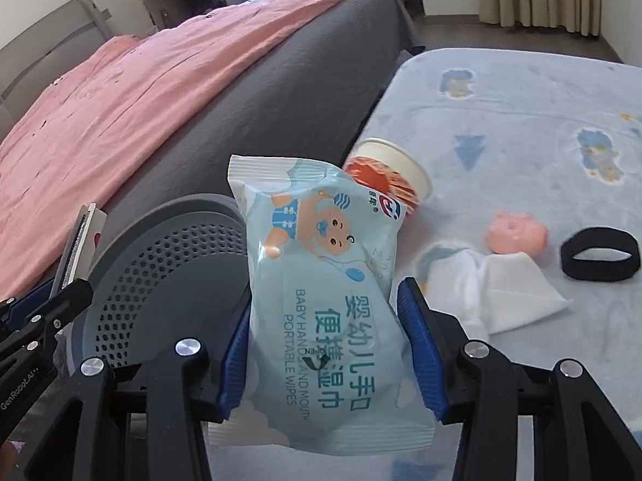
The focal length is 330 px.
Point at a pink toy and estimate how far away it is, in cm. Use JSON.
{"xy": [511, 232], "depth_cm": 21.1}
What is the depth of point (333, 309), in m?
0.10
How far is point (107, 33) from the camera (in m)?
1.80
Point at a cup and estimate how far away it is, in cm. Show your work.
Position in the image: (379, 164)
Edge pixels: (354, 149), (429, 196)
Size in pixels = sqrt((429 - 354)^2 + (196 - 149)^2) = 89 px
Actual size: about 6.9 cm
Depth = focal length * actual size / size in pixels = 330 * 6.9 / 89 = 25.6 cm
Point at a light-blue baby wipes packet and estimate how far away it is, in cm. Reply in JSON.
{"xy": [330, 385], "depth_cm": 8.7}
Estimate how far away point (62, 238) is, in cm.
33.4
